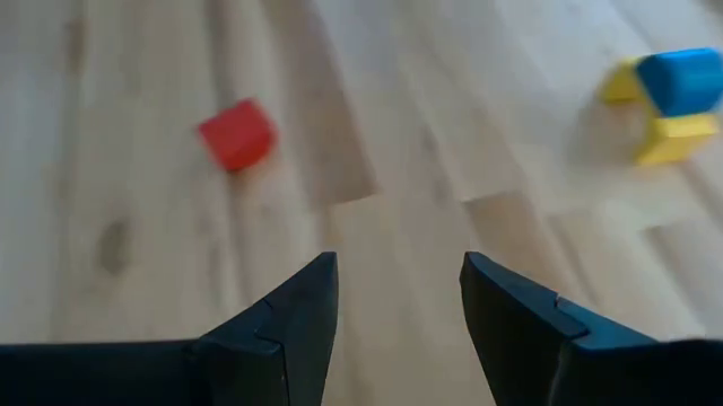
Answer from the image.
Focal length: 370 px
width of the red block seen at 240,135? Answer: The red block seen at 240,135 is approximately 1.4 in in width.
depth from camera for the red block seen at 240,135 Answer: Along the camera's viewing axis, the red block seen at 240,135 is 8.2 in out.
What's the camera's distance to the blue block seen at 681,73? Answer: The photo places the blue block seen at 681,73 at a depth of 7.5 in.
